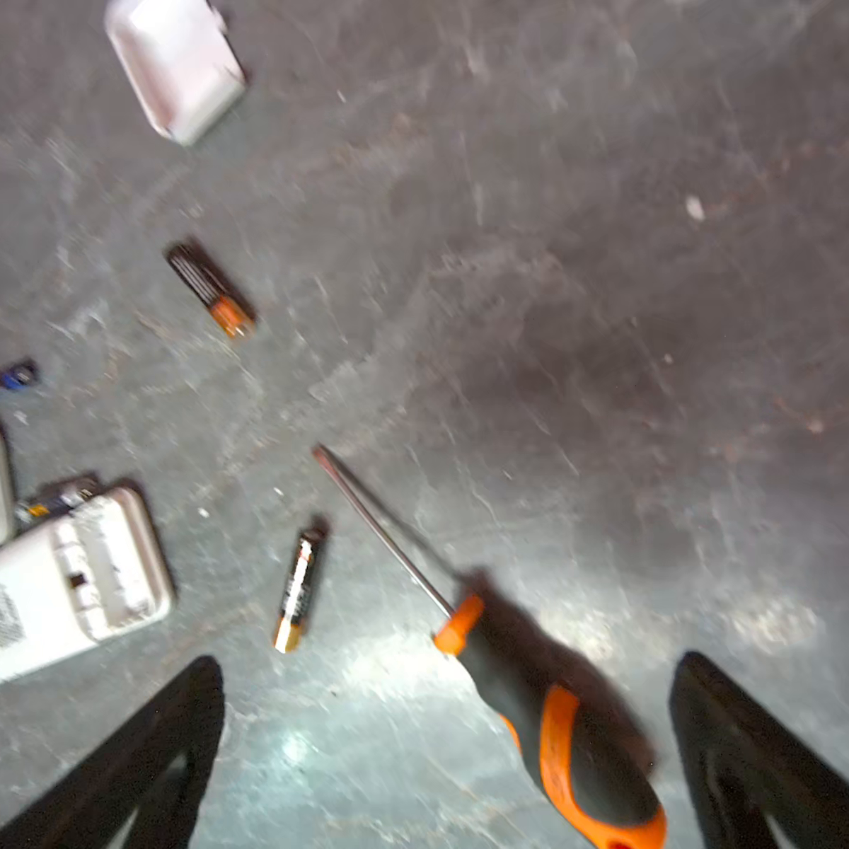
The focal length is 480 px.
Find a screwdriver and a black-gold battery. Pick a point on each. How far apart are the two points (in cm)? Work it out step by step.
Screwdriver: at (579, 767), depth ≈ 13.4 cm
Black-gold battery: at (301, 581), depth ≈ 17.3 cm
Gap across the image ≈ 9.6 cm
Depth gap = 17.3 − 13.4 = 3.9 cm
Total distance = √(gap across the image² + depth gap²) = √(9.6² + 3.9²) = 10.4 cm
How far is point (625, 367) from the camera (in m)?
0.143
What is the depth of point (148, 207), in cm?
19.6
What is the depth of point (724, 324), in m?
0.134
